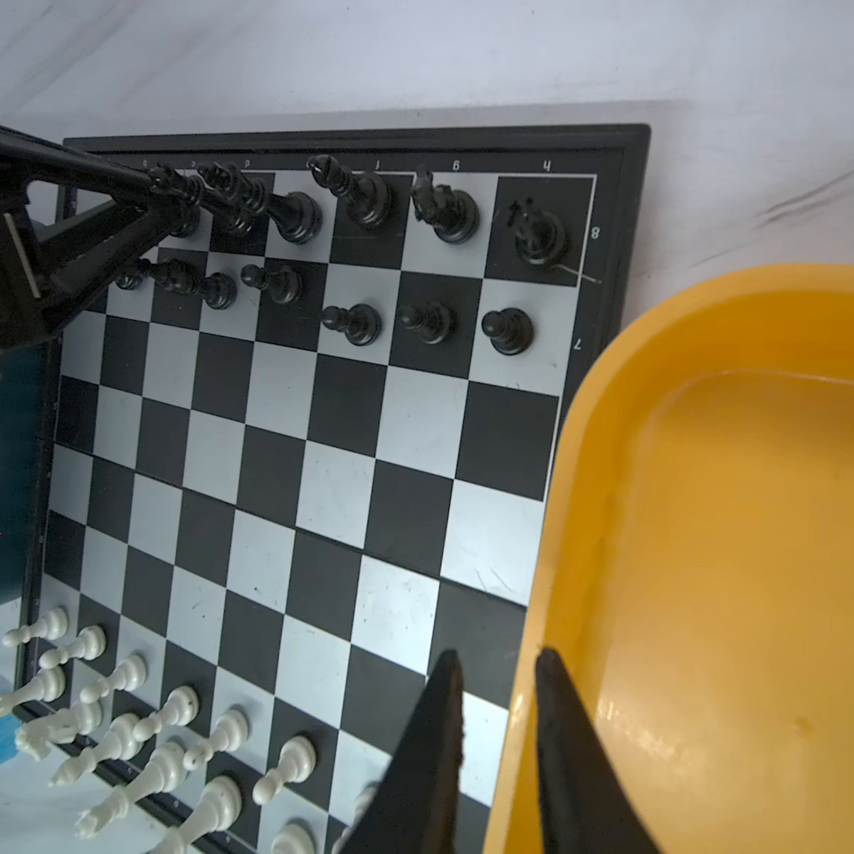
Left or right: which way must the jaws travel to line up with the yellow bin at (850, 683)?
[a] right
[b] left
Answer: [a] right
Left or right: which way must the jaws travel to line up with the white pawn at (295, 766)?
[a] left
[b] right
Answer: [a] left
Left or right: which way must the jaws travel to line up with the board at (291, 505)?
[a] left
[b] right
Answer: [a] left
Teleop check — nudging the hand 7 centimetres forward, would it still be short of the yellow bin at (850, 683)?
[a] No
[b] Yes
Answer: [a] No
If the hand keeps moving straight where it points, how far until the fingertips are level with the board at (291, 505)?
[a] 16 centimetres
[b] 7 centimetres
[c] 24 centimetres
[d] 11 centimetres
Answer: [d] 11 centimetres
How much reach is still needed along the approach axis to get level with the white pawn at (295, 766)?
[a] 9 centimetres
[b] 31 centimetres
[c] 17 centimetres
[d] 5 centimetres
Answer: [d] 5 centimetres
